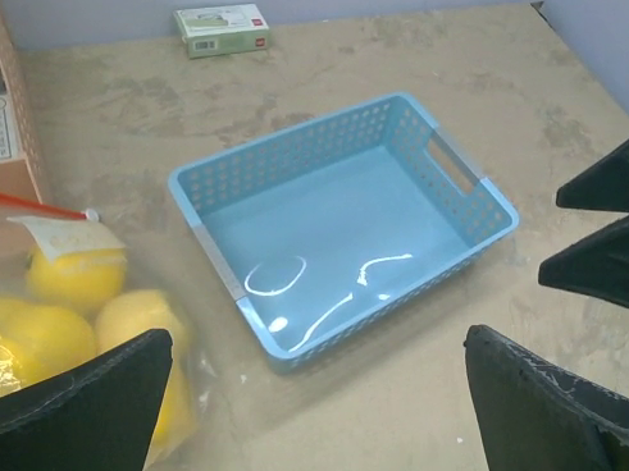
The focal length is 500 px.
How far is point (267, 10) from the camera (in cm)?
70.2
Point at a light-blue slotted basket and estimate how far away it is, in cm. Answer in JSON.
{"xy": [331, 219], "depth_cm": 56.2}
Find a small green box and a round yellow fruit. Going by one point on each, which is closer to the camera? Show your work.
Small green box: at (231, 30), depth ≈ 64.2 cm
Round yellow fruit: at (80, 280), depth ≈ 38.2 cm
Compare the depths: 38.2 < 64.2
Closer: round yellow fruit
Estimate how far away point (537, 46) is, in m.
0.831
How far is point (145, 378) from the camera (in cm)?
12.7
